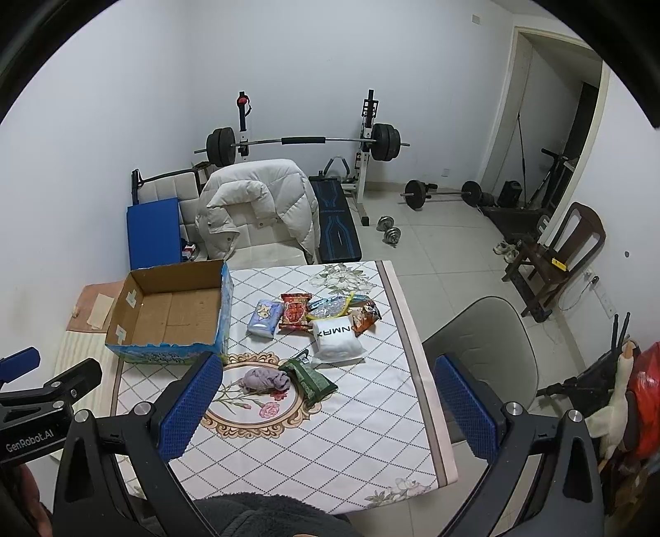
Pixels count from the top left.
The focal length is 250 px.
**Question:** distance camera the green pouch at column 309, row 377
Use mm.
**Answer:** 517 mm

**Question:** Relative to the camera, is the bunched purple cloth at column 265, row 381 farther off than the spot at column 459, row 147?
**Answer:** nope

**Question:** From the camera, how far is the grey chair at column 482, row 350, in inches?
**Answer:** 24.1 in

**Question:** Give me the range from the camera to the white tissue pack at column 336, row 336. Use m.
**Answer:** 0.574 m

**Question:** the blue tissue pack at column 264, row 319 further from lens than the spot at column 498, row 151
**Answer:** nope

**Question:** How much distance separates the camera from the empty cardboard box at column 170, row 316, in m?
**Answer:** 0.628 m

